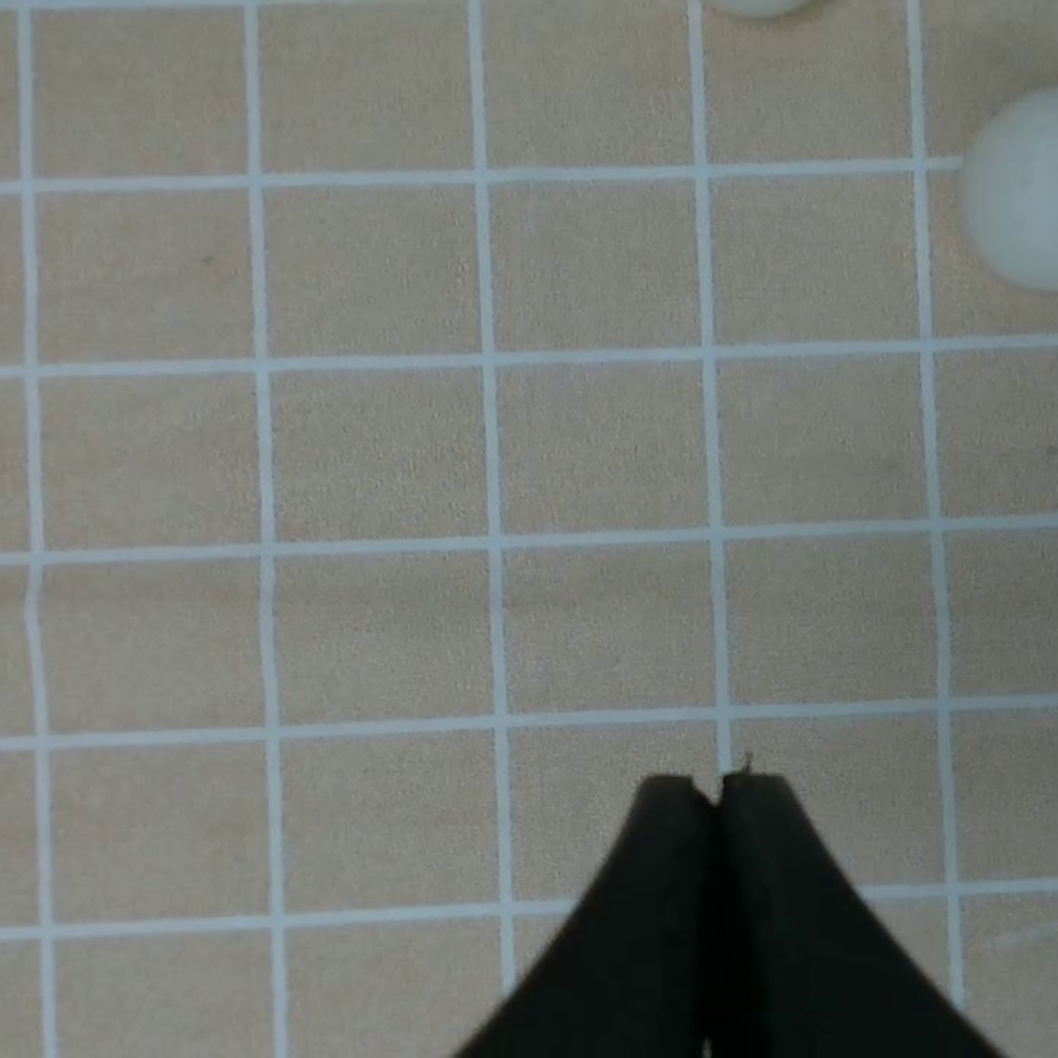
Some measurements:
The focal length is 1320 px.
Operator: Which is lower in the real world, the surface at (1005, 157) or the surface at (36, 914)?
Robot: the surface at (36, 914)
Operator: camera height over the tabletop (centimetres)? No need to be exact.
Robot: ~28 cm
